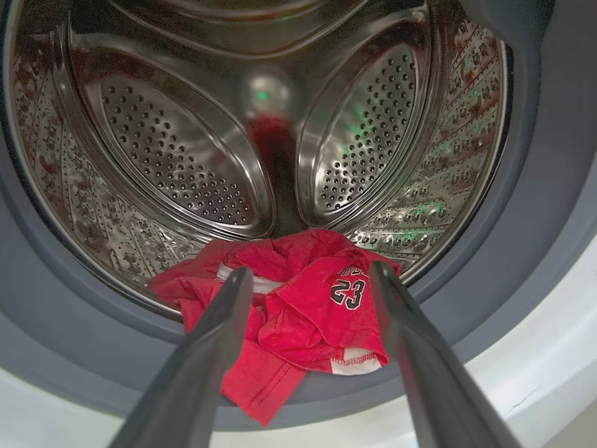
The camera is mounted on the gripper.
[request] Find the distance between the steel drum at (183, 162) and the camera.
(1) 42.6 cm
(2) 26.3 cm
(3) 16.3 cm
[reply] (1) 42.6 cm
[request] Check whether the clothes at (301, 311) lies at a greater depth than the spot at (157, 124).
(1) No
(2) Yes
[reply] (1) No
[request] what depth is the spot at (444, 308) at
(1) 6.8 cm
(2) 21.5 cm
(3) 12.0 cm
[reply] (2) 21.5 cm
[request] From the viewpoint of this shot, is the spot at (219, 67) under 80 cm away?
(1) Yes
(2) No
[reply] (1) Yes
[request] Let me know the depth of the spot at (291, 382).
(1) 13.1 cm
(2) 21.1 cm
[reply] (2) 21.1 cm
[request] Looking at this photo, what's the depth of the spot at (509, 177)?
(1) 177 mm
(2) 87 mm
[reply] (1) 177 mm
